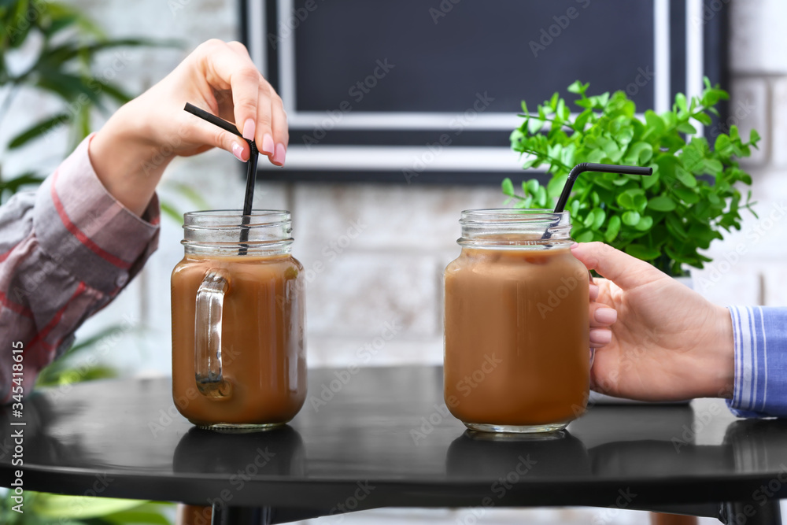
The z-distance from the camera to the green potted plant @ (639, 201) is 825 mm.
